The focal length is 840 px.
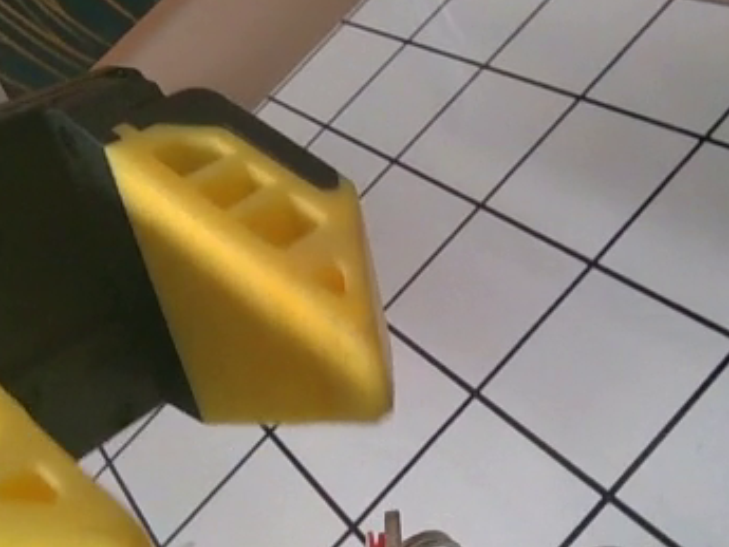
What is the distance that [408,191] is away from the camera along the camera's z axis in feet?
1.957

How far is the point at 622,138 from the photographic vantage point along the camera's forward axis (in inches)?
20.57

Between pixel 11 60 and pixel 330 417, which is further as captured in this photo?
pixel 11 60

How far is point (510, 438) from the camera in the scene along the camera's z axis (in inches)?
17.14

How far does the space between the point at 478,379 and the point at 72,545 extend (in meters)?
0.396

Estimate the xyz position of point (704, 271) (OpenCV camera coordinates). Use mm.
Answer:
(178, -1, 436)

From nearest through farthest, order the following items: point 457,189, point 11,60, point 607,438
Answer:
point 607,438 < point 457,189 < point 11,60

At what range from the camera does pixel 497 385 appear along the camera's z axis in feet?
1.505

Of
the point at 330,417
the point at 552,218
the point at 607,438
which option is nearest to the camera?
the point at 330,417

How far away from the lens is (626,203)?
1.605ft

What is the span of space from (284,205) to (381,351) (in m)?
0.031

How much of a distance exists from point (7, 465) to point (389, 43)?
673mm

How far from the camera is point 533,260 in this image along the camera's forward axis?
0.499 m

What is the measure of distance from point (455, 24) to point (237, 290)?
0.604m

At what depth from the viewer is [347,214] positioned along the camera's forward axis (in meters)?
0.130

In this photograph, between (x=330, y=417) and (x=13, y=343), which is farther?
(x=13, y=343)

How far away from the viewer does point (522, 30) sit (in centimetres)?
63.9

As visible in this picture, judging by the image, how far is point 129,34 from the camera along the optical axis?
0.748m

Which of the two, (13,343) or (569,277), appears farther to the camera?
(569,277)

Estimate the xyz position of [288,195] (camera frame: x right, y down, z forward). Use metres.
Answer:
(-0.012, -0.012, 0.133)

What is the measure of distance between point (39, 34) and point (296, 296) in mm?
675

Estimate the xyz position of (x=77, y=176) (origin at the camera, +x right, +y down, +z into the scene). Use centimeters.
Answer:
(-5.2, -1.7, 15.3)

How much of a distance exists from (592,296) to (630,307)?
24mm
